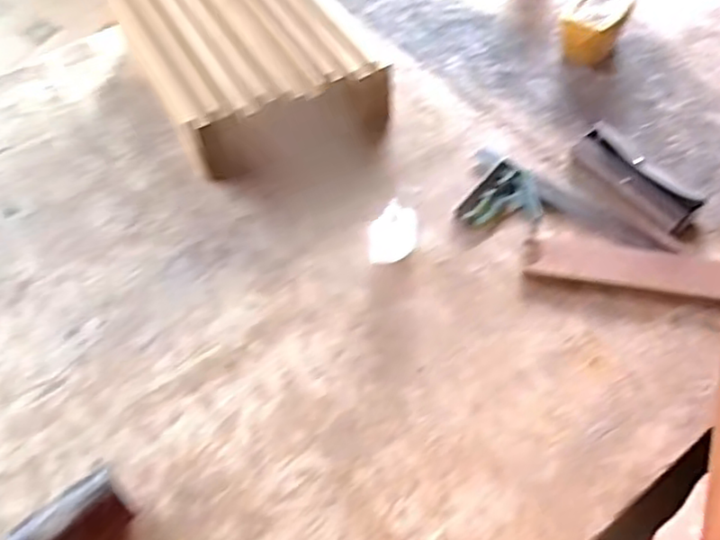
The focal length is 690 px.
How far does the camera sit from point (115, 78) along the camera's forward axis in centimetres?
98.8

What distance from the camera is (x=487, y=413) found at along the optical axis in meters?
0.670

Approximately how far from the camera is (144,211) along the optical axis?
83.6 cm

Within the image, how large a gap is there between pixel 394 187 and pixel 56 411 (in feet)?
1.415

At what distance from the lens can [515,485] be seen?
2.057 feet

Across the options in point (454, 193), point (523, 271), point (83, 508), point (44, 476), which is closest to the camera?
point (83, 508)

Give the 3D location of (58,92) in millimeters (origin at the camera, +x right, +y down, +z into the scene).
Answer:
(-422, -249, 972)

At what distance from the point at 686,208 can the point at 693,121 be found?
178mm

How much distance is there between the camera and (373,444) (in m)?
0.659

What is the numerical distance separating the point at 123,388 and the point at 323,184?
12.67 inches

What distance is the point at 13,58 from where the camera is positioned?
1854 millimetres

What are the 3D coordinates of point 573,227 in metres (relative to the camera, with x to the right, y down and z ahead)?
(0.250, -0.050, 0.788)

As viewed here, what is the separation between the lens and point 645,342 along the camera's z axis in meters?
0.692

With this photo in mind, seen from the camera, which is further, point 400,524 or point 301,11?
point 301,11

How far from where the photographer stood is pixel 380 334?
72.4 centimetres

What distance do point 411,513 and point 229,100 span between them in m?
0.497

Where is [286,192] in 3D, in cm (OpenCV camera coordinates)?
(-8.9, -9.5, 83.7)

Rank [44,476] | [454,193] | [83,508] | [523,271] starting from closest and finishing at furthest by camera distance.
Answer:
[83,508] → [44,476] → [523,271] → [454,193]

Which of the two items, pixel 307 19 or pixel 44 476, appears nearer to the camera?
pixel 44 476

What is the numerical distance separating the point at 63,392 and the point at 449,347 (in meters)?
0.393

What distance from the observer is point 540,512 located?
61.1 cm

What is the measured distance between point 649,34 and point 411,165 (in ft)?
1.444
